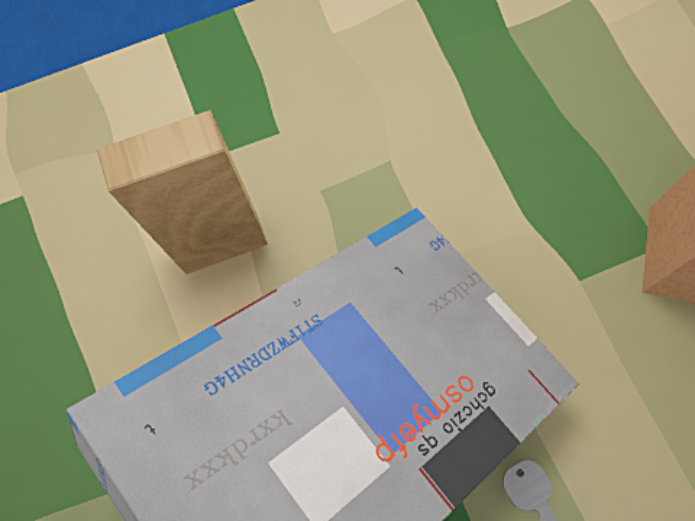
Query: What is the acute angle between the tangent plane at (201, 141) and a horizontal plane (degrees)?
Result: ~0 deg
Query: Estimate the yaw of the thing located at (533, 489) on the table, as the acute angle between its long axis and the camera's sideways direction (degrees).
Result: ~62 deg
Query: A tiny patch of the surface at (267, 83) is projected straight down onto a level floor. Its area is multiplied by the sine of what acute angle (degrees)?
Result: ~90 deg
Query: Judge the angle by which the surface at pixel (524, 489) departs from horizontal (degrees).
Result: ~0 deg
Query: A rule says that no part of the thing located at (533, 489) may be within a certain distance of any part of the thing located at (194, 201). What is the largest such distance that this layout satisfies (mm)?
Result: ~181 millimetres
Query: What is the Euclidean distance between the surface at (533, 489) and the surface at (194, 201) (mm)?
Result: ~222 millimetres
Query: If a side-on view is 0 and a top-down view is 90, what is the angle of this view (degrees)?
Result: ~71 deg
